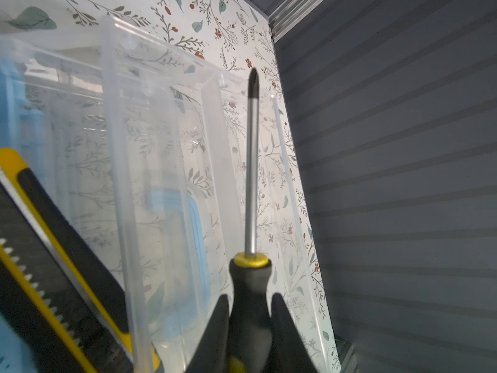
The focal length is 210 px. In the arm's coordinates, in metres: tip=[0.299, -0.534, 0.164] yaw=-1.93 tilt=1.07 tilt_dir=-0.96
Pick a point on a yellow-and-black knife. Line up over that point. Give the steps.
Yellow-and-black knife: pixel (31, 241)
Where the gripper would land: (132, 289)
Offset right in the image ~ -0.074 m
Offset up in the image ~ 0.027 m
Image right, in the arm's axes = (cos(yaw), sin(yaw)) = (cos(-1.93), sin(-1.93)) = (-0.352, -0.936)
Image up, in the arm's axes = (-sin(yaw), cos(yaw)) = (0.936, -0.352)
Move = offset right * image right + offset up * image up = -0.074 * (-0.352, -0.936) + 0.027 * (0.936, -0.352) = (0.051, 0.060) m
New position = tip + move = (0.299, -0.534) + (0.051, 0.060) = (0.350, -0.474) m
Distance to move = sqrt(0.051**2 + 0.060**2) = 0.079 m
Lined up before moving (within 0.02 m)? 0.079 >= 0.02, so no
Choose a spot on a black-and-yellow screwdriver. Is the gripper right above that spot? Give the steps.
Black-and-yellow screwdriver: pixel (250, 283)
Where the gripper would land: (132, 289)
Offset right in the image ~ -0.012 m, after correcting for the viewing angle (in raw pixels, the point is right of the landing spot)
Offset up in the image ~ 0.010 m
Image right, in the arm's axes = (cos(yaw), sin(yaw)) = (cos(-1.93), sin(-1.93)) = (-0.352, -0.936)
Image up, in the arm's axes = (-sin(yaw), cos(yaw)) = (0.936, -0.352)
Move = offset right * image right + offset up * image up = -0.012 * (-0.352, -0.936) + 0.010 * (0.936, -0.352) = (0.014, 0.008) m
New position = tip + move = (0.299, -0.534) + (0.014, 0.008) = (0.313, -0.526) m
Distance to move = sqrt(0.014**2 + 0.008**2) = 0.016 m
Lined up (within 0.02 m)? 0.016 < 0.02, so yes
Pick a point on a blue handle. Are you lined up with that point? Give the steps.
Blue handle: pixel (190, 226)
Where the gripper would land: (132, 289)
Offset right in the image ~ 0.052 m
Offset up in the image ~ 0.058 m
Image right, in the arm's axes = (cos(yaw), sin(yaw)) = (cos(-1.93), sin(-1.93)) = (-0.352, -0.936)
Image up, in the arm's axes = (-sin(yaw), cos(yaw)) = (0.936, -0.352)
Move = offset right * image right + offset up * image up = 0.052 * (-0.352, -0.936) + 0.058 * (0.936, -0.352) = (0.036, -0.069) m
New position = tip + move = (0.299, -0.534) + (0.036, -0.069) = (0.335, -0.603) m
Distance to move = sqrt(0.036**2 + (-0.069)**2) = 0.078 m
Lined up (within 0.02 m)? 0.078 >= 0.02, so no
